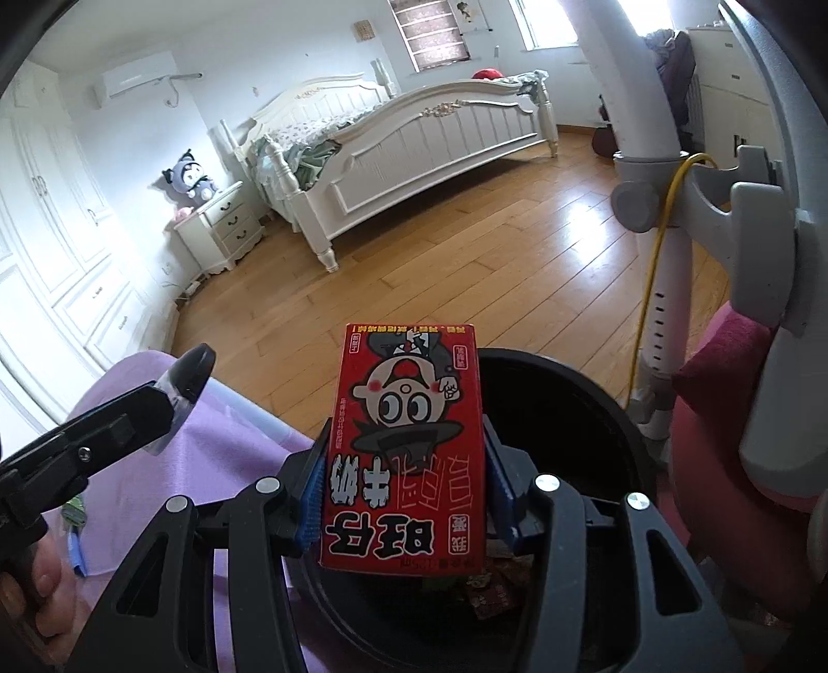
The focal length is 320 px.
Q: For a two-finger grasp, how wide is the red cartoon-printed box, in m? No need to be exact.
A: Approximately 0.04 m.
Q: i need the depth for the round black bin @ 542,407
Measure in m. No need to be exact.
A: Depth: 0.26 m.
